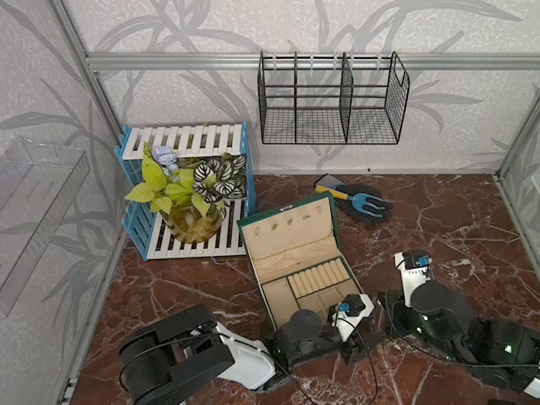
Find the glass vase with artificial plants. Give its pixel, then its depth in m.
(190, 195), 0.849 m
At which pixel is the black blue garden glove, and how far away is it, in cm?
(326, 181), 119.8 cm
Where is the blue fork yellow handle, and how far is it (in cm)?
(360, 202), 112.0 cm
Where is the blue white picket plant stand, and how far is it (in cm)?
(188, 190), 85.1 cm
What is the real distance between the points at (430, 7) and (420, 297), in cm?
69.4
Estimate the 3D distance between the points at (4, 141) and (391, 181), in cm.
97.7
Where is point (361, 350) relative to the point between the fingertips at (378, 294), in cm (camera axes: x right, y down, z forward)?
-3.5, 10.1, -2.2
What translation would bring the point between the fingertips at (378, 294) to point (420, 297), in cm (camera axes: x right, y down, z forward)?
2.3, -3.9, -18.9
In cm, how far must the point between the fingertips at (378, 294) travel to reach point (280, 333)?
20.9
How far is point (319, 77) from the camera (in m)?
1.03
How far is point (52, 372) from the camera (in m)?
0.89
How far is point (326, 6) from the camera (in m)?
0.88
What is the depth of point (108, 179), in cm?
111.5
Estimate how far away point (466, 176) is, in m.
1.26
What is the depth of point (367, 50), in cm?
97.1
